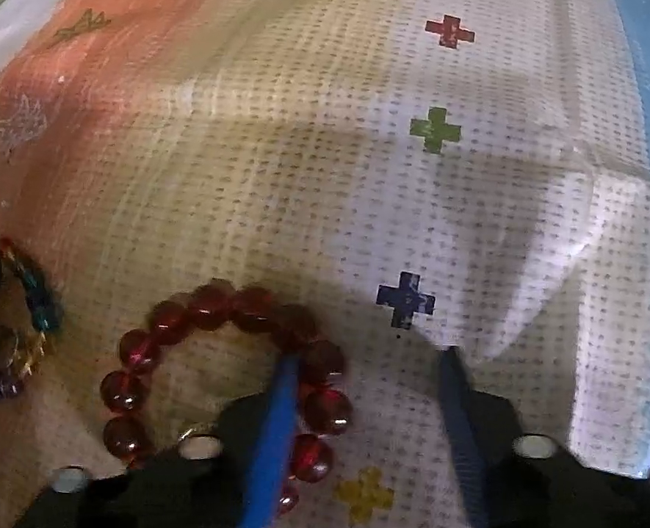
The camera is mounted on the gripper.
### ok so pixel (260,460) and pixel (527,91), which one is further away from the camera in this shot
pixel (527,91)

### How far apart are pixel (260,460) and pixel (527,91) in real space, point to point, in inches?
5.9 inches

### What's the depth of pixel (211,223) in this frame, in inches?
5.5 inches

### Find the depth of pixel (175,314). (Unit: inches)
5.0 inches

